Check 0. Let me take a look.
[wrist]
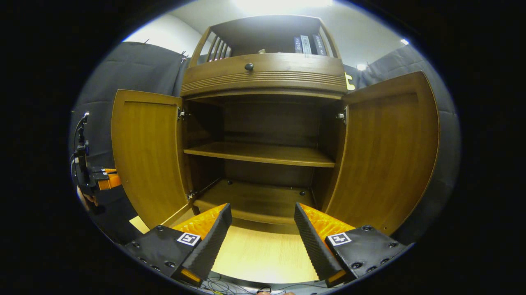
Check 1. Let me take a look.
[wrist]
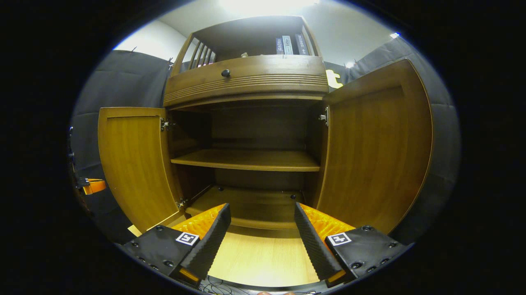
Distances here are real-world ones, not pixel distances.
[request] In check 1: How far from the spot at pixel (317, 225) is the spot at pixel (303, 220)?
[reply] 1.9 centimeters.
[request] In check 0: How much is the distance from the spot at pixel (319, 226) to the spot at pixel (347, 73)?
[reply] 130.0 centimeters.
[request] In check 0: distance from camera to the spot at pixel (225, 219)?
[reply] 12.0 centimeters.
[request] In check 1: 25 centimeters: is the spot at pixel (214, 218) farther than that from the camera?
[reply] Nope.
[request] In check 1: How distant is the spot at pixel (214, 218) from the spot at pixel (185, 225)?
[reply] 3.2 centimeters.
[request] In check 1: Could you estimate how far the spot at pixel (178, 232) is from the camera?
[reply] 6.0 centimeters.
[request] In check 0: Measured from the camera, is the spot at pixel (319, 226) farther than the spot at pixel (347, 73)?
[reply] Nope.
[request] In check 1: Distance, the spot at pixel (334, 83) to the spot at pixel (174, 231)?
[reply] 123.2 centimeters.
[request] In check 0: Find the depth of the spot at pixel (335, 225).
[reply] 8.1 centimeters.
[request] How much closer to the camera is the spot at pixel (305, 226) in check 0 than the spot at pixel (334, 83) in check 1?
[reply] 74.7 centimeters.
